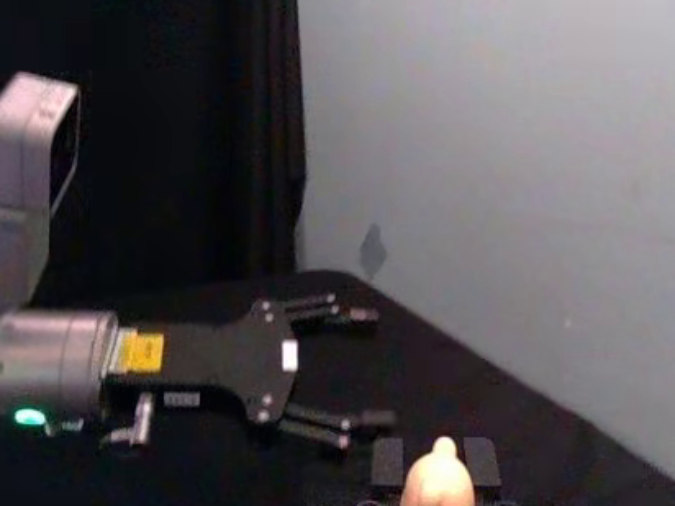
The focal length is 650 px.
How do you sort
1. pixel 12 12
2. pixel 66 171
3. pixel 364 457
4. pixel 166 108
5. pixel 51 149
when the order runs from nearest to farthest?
1. pixel 51 149
2. pixel 66 171
3. pixel 364 457
4. pixel 12 12
5. pixel 166 108

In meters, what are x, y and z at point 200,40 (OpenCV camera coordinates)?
(-0.189, -0.298, 0.924)

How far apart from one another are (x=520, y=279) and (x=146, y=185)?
573 millimetres

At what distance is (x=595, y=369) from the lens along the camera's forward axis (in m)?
0.529

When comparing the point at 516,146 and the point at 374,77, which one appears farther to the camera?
the point at 374,77

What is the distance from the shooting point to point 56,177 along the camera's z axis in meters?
0.269

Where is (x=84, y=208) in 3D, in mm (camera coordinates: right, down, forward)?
(-342, -60, 915)

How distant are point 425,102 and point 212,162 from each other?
1.302ft

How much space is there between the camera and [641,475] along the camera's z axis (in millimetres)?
461

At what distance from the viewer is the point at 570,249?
537 mm

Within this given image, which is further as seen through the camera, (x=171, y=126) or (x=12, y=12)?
(x=171, y=126)

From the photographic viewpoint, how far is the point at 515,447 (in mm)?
500

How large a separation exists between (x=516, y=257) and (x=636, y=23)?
23.3 cm

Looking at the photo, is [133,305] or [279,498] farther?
[133,305]

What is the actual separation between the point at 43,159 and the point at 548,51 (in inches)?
16.60

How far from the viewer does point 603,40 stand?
0.477m

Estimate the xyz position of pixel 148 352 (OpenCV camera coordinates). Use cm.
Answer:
(-9.9, 5.3, 35.3)

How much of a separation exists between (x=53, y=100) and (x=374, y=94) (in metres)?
0.564

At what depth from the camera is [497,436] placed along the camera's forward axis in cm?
51.6

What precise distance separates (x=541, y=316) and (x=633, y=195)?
152 millimetres

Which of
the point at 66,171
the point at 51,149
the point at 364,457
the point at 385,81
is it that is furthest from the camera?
the point at 385,81

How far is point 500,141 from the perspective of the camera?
23.52 inches

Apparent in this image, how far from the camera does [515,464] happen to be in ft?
1.582
